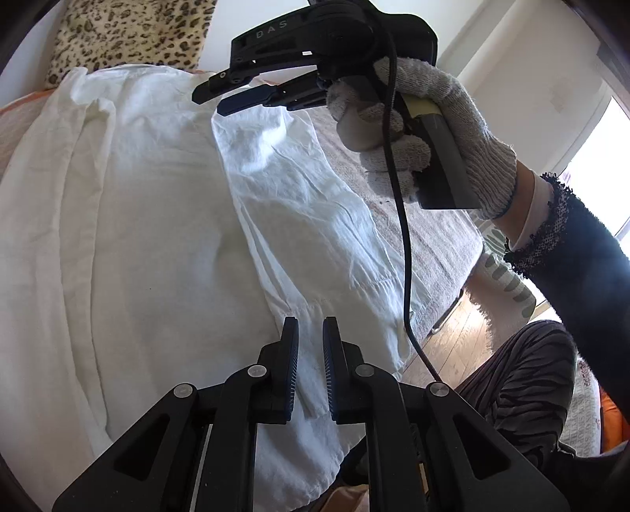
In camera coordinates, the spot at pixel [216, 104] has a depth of 26.2 cm.
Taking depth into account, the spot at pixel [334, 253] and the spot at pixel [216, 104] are 26.8 cm apart.
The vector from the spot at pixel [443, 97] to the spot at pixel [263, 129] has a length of 18.7 cm.
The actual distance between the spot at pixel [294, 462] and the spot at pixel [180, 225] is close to 15.1 cm.
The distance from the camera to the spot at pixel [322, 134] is 35.8 cm.
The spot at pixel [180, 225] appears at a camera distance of 13.8 cm.
